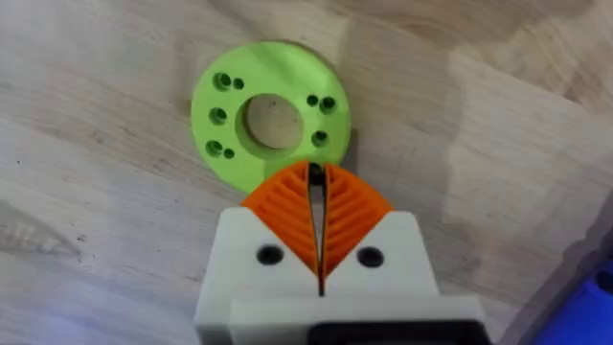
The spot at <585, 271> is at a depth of 10 in.
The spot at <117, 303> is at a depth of 11 in.
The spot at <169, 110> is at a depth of 9 in.
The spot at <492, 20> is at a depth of 7 in.
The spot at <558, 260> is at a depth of 9 in.
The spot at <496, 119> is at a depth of 8 in.
